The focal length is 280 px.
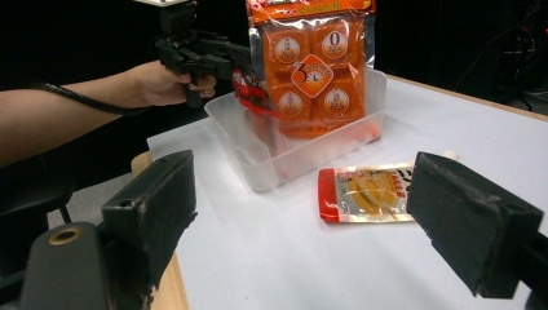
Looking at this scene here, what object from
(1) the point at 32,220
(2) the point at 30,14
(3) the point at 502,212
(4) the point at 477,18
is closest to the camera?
(3) the point at 502,212

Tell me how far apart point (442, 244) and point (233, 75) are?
32.8cm

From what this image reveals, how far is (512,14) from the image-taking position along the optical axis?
3.992ft

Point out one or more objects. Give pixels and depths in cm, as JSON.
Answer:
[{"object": "bin", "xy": [284, 151], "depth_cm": 35.3}, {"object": "pouch", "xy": [368, 193], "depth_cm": 30.3}]

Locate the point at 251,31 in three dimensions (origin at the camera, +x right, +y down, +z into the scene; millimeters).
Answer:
(-32, -188, 425)

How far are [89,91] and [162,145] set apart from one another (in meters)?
0.150

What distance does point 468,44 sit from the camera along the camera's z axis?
132.3 cm

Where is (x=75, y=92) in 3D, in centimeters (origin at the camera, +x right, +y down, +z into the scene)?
(-28.8, -9.2, 40.6)

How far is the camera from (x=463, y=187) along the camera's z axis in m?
0.072

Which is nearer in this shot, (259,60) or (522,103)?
(259,60)

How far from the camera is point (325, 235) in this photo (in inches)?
11.42

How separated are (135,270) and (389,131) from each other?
1.394 feet

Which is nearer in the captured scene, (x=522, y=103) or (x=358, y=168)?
(x=358, y=168)

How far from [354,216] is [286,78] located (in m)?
0.229

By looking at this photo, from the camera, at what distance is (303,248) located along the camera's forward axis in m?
0.282

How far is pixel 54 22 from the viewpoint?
822 mm

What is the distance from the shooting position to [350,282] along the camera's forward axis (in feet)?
0.801

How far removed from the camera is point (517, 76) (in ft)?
4.950
